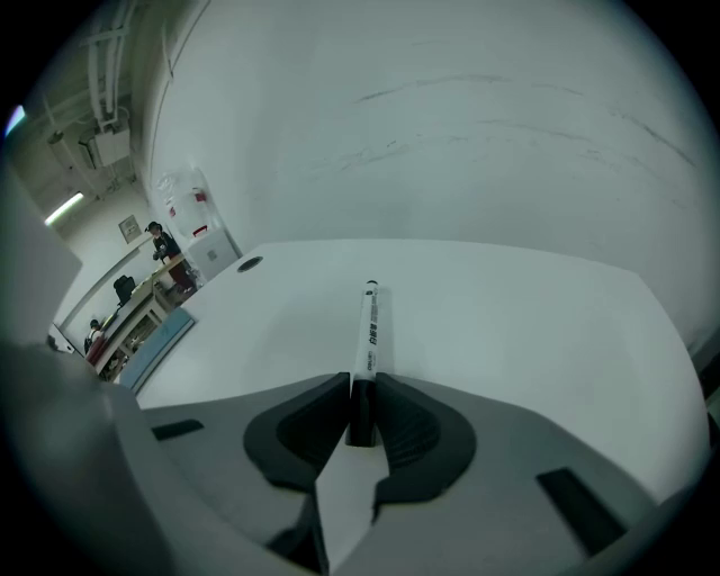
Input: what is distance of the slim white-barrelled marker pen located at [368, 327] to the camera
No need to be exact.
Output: Close to 0.14m.
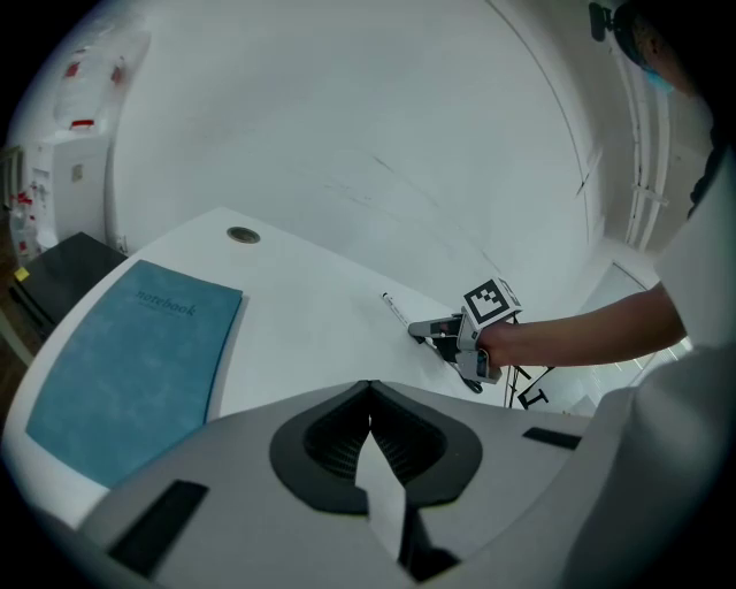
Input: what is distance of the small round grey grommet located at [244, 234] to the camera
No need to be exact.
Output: Close to 0.30m.
